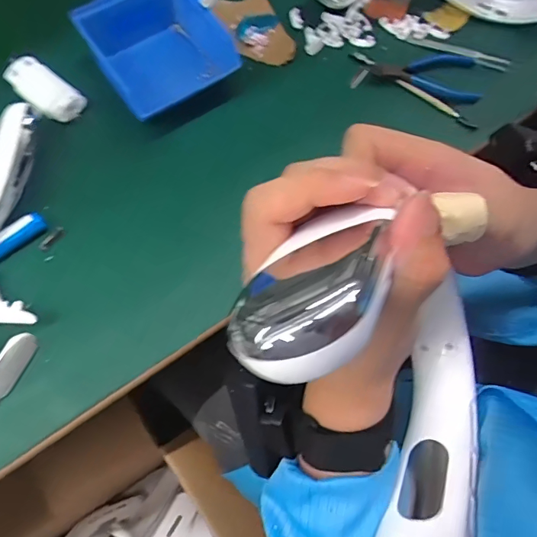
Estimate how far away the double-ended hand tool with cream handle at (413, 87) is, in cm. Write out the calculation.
Edge pixels: (353, 76), (480, 97)
Actual size across the view ~ 13.1 cm
Size in the image = sqrt((480 - 353)**2 + (97 - 76)**2) = 129 px
Focal length ~ 450 px
Distance = focal length * actual size / size in the image = 450 * 13.1 / 129 = 45.7 cm
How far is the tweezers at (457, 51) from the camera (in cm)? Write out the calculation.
Edge pixels: (407, 38), (508, 66)
Actual size across the view ~ 10.9 cm
Size in the image = sqrt((508 - 407)**2 + (66 - 38)**2) = 105 px
Distance = focal length * actual size / size in the image = 450 * 10.9 / 105 = 46.7 cm
